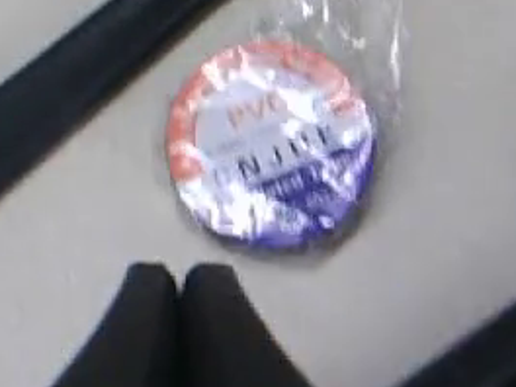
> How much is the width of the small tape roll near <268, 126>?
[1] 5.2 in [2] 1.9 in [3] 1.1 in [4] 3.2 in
[2]
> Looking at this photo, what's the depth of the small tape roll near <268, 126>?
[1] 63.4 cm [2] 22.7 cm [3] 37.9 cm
[2]
